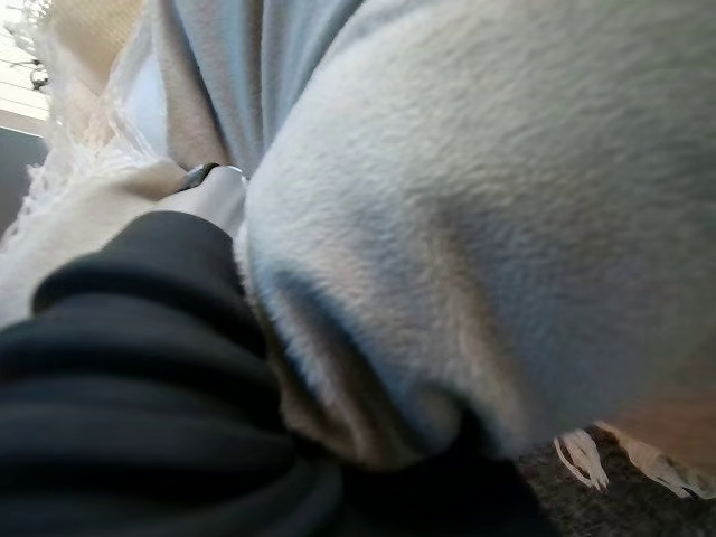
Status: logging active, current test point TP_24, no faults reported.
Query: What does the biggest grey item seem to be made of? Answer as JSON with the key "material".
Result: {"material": "soft, fleece-like fabric"}
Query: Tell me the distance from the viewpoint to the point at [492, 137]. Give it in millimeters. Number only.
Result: 54
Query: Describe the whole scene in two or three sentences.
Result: A large, soft grey cloth fills much of the slightly blurry view, with a dark, bunched-up sleeve at the lower left and part of a hand or wrist wearing a dark band. Cream fabric with a fringe lies behind on the left, near a bright area with horizontal slats. Some dark, speckled floor and pale tassels show at the lower right.
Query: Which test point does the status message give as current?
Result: TP_24
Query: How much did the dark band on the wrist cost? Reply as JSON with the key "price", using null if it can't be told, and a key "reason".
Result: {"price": null, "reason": "The photo doesn't show what the band cost."}
